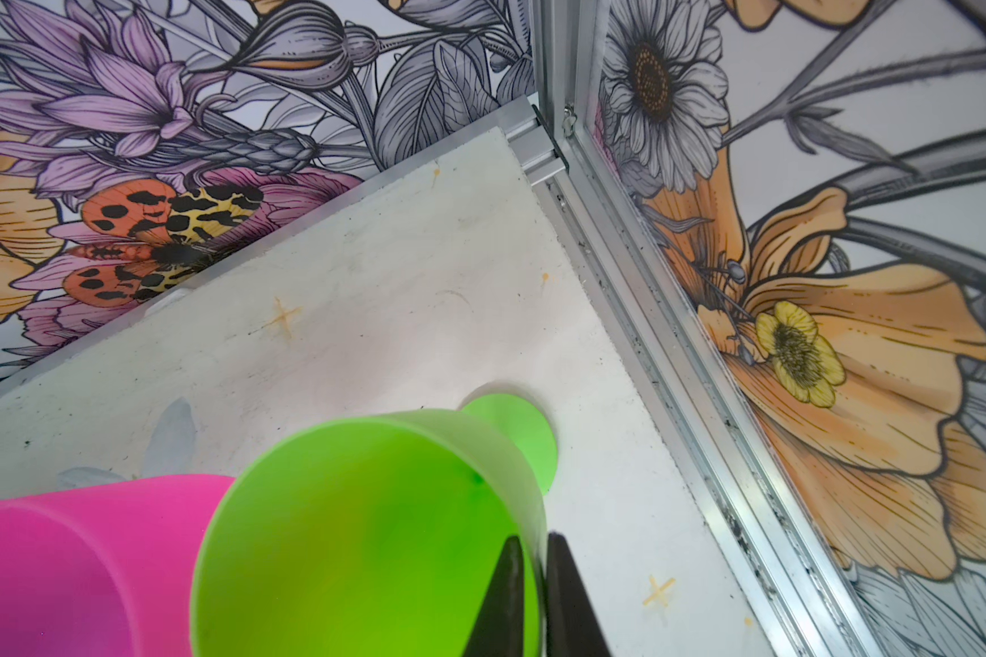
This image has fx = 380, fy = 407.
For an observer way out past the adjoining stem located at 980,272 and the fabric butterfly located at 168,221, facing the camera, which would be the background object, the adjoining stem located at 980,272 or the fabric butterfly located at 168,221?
the adjoining stem
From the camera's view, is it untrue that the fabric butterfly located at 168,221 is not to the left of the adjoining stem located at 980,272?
yes
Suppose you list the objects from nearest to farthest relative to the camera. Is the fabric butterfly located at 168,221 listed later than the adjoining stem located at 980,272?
yes
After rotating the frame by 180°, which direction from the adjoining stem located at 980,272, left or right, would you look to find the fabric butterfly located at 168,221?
right
